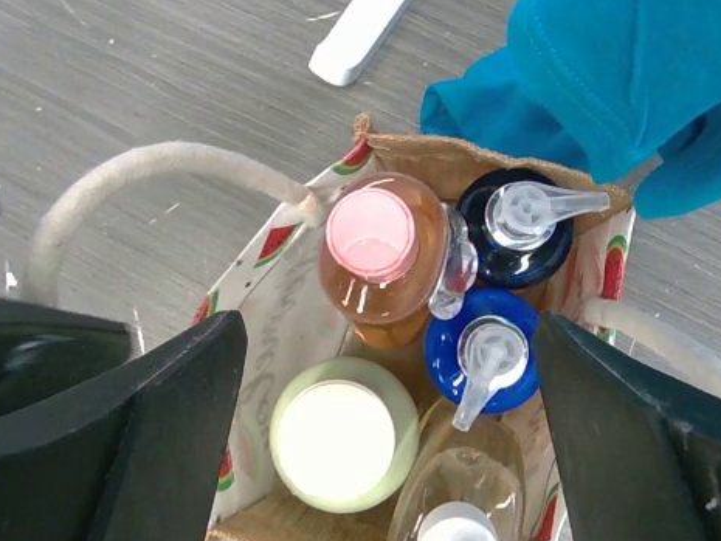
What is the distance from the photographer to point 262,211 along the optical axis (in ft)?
1.397

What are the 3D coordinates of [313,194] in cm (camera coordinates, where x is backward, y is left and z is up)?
(-27.1, 2.0, 3.4)

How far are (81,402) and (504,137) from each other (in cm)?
35.0

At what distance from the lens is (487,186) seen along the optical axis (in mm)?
268

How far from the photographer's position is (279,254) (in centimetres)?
29.6

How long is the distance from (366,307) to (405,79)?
234 millimetres

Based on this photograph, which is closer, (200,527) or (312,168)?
(200,527)

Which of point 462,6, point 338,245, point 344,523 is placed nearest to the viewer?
point 338,245

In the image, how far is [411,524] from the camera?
0.242 m

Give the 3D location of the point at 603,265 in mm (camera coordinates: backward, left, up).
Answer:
(-259, -106, 2)

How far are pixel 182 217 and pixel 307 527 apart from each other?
23.4 centimetres

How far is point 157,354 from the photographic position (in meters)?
0.117

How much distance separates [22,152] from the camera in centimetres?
45.5

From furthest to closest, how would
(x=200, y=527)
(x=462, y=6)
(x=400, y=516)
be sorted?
(x=462, y=6)
(x=400, y=516)
(x=200, y=527)

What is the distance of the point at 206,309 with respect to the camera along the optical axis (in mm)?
280

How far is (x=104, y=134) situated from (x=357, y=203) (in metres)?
0.311

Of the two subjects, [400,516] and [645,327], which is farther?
[400,516]

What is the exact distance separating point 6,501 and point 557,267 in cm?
23.5

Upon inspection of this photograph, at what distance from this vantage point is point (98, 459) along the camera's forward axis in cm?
8.3

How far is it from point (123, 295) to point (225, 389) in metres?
0.323

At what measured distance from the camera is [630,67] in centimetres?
15.7

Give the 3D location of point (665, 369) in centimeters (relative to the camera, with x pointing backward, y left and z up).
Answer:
(-37.5, -19.4, -6.3)

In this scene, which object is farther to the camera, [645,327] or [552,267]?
[552,267]
